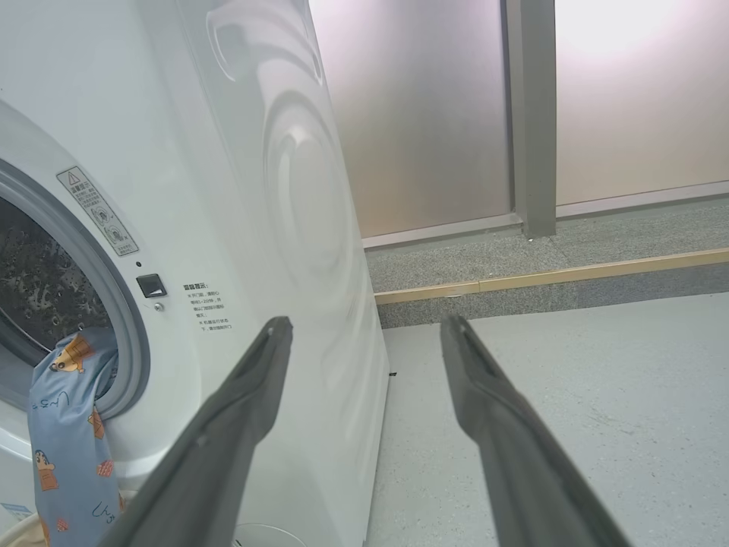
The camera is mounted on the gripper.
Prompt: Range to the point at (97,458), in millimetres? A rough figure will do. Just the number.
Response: 435

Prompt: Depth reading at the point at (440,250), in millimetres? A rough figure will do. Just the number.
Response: 1206

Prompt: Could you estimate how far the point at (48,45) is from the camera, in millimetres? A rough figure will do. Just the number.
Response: 250

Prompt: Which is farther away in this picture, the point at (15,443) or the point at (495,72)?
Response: point at (495,72)

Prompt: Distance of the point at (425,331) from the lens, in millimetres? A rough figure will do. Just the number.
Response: 1027

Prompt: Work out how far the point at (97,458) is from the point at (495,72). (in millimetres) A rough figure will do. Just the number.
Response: 1226

